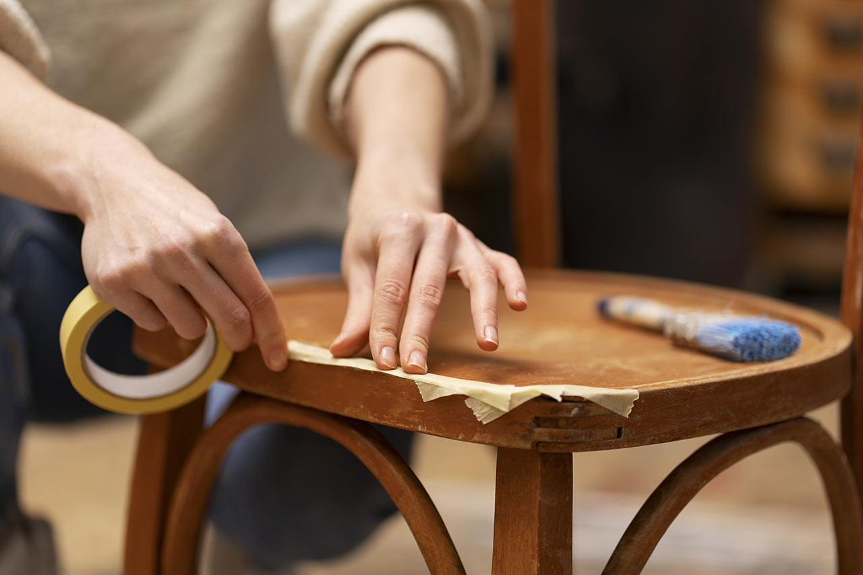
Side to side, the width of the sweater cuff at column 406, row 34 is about 104 mm.
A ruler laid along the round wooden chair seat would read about 418 mm.
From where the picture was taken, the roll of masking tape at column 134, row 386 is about 756 mm away.
